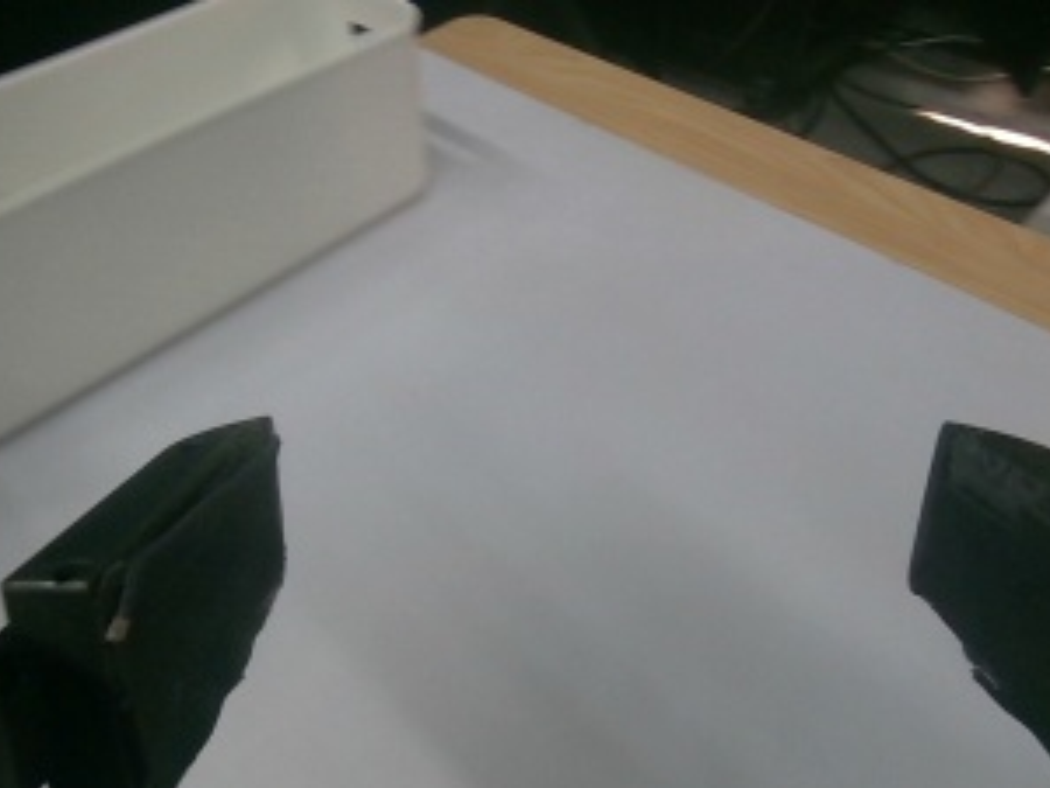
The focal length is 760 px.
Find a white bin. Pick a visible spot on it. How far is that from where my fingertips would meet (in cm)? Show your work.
Where the fingertips would meet: at (580, 463), depth ~ 11.2 cm
White bin: at (33, 222), depth ~ 27.2 cm
Forward = object depth - fingertip depth = 27.2 - 11.2 = 16.0 cm
Right of the fingertips ~ -18.4 cm
Down from the fingertips ~ -7.7 cm
Straight-line distance = sqrt(forward**2 + right**2 + down**2) = sqrt(16.0**2 + (-18.4)**2 + (-7.7)**2) = 25.6 cm
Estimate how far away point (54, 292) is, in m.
0.293
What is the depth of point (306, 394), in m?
0.331
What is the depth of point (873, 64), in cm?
172.7
